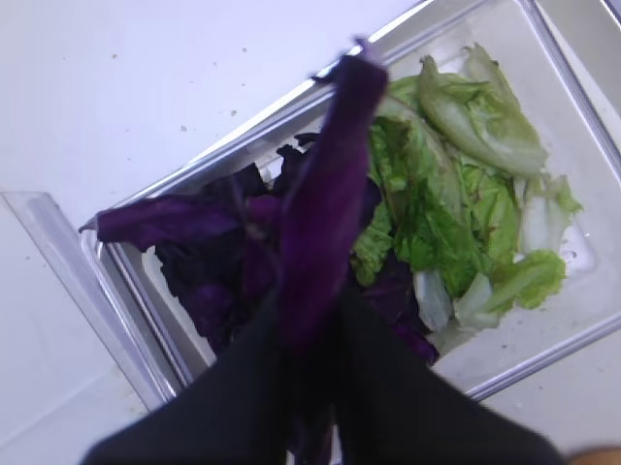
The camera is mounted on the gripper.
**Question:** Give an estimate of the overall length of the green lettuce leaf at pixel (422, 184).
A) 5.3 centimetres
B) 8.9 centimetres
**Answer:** B)

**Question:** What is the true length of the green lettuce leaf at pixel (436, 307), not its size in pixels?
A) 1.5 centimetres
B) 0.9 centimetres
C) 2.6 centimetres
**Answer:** C)

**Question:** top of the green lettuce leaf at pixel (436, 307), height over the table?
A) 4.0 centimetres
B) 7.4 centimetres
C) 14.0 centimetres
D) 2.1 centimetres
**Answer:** D)

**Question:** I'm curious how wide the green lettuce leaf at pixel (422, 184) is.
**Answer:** 3.1 centimetres.

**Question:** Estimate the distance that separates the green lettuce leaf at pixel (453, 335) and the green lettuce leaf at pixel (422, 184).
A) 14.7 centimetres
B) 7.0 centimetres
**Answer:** B)

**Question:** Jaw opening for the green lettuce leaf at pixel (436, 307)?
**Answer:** 1.3 centimetres.

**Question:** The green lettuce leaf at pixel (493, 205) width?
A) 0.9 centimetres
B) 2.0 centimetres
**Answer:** B)

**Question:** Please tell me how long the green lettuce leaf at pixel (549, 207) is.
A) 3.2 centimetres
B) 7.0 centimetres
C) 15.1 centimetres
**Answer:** A)

